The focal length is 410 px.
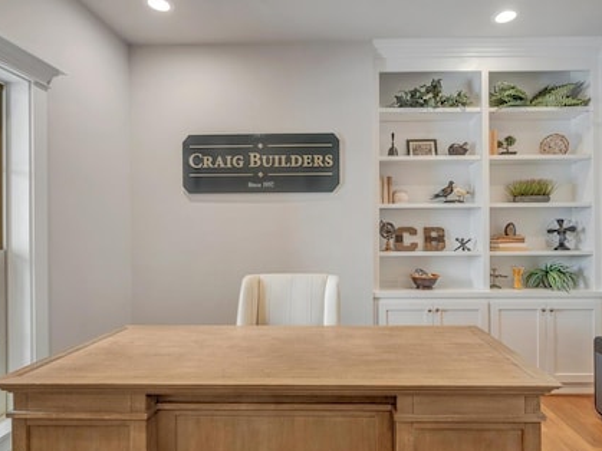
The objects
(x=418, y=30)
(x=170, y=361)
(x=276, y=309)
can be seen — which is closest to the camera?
(x=170, y=361)

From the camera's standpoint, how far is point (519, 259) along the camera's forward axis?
333 cm

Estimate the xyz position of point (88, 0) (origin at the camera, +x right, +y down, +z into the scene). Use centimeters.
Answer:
(-133, -142, 267)

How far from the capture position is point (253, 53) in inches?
127

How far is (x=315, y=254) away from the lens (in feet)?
10.4

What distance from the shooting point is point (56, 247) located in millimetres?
2434

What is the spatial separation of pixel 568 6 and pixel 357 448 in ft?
9.82

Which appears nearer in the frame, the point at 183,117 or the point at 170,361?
the point at 170,361

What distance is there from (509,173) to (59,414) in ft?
11.3

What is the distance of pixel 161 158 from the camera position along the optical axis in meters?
3.29

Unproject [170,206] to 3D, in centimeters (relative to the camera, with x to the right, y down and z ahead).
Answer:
(-102, -15, 329)

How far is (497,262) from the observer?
3350 millimetres

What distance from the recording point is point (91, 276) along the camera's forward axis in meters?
2.76

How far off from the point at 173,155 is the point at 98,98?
639 millimetres

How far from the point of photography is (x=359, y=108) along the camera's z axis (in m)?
3.15

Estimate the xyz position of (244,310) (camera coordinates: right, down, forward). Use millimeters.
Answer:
(-294, 459, 2204)

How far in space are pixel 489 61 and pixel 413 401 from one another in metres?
2.93

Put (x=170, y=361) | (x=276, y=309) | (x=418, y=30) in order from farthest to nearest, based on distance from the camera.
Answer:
(x=418, y=30) > (x=276, y=309) > (x=170, y=361)

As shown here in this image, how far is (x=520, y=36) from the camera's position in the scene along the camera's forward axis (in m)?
3.01

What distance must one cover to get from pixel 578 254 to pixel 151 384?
10.7 ft

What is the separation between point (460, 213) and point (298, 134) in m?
1.55

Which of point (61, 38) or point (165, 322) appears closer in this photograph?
point (61, 38)

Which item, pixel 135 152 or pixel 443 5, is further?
pixel 135 152
